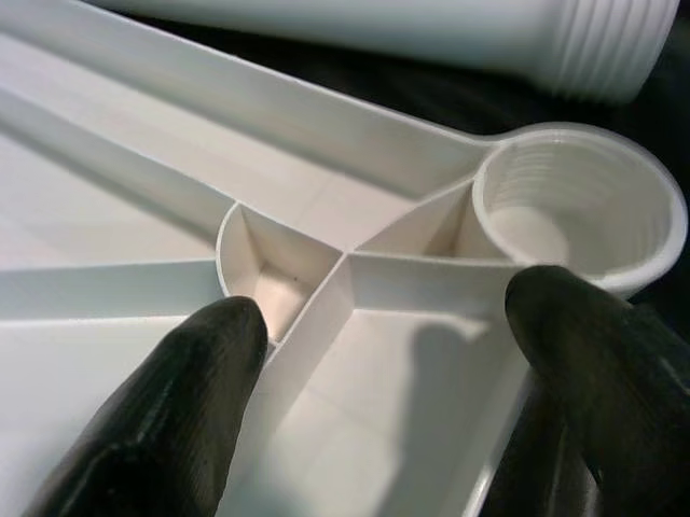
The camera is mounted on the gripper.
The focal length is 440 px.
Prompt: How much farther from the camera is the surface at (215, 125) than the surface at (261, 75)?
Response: 2.6 cm.

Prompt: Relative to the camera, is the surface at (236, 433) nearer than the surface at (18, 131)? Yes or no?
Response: Yes.

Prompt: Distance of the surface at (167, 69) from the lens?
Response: 17.7 cm.

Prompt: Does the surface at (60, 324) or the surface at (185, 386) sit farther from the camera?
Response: The surface at (60, 324).

